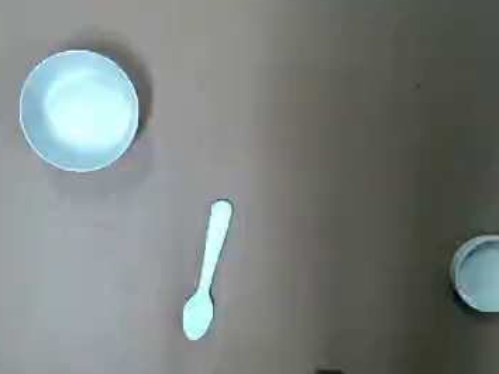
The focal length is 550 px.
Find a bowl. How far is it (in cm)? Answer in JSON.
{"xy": [79, 109], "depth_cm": 58.0}
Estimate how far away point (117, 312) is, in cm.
62.2
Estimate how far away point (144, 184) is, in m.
0.598
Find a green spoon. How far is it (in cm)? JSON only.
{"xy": [209, 267], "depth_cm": 60.9}
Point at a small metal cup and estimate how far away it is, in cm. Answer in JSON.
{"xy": [491, 274], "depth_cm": 59.7}
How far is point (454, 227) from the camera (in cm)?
59.9
